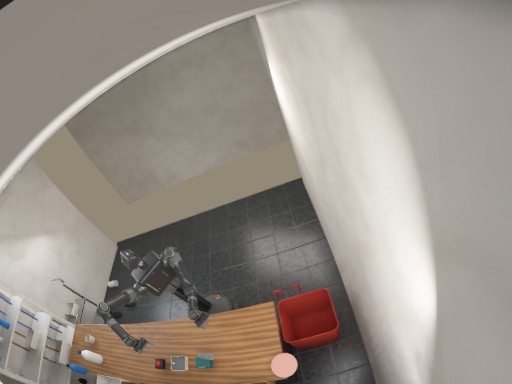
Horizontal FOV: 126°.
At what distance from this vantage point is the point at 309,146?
1757 mm

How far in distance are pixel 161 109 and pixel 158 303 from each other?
3.475m

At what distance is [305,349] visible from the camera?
204.1cm

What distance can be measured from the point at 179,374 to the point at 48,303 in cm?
267.9

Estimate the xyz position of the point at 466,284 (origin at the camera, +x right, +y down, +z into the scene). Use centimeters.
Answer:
(38.0, 16.7, 27.6)

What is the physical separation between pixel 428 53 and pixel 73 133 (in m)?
5.839

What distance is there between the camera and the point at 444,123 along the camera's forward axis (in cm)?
25.9

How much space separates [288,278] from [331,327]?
83.6cm

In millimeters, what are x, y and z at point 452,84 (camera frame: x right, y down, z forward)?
(261, -143, 208)

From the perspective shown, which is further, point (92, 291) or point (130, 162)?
point (130, 162)

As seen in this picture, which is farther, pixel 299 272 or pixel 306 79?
pixel 299 272

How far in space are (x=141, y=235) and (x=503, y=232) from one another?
5080 mm

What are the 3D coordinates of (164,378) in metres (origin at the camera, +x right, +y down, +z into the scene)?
(-0.779, 1.588, 1.435)

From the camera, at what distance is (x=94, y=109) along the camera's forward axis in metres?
3.784

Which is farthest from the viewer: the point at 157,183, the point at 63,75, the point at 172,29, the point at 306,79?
the point at 157,183

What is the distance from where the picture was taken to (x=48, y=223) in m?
2.824

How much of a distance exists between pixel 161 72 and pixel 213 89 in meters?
1.037

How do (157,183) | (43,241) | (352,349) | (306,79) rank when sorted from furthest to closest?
(157,183)
(43,241)
(352,349)
(306,79)

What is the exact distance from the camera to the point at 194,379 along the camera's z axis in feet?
4.559

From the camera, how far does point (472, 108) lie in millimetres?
189

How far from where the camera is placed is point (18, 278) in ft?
6.298

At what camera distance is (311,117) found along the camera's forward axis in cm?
126.0

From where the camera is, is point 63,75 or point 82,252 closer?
point 63,75
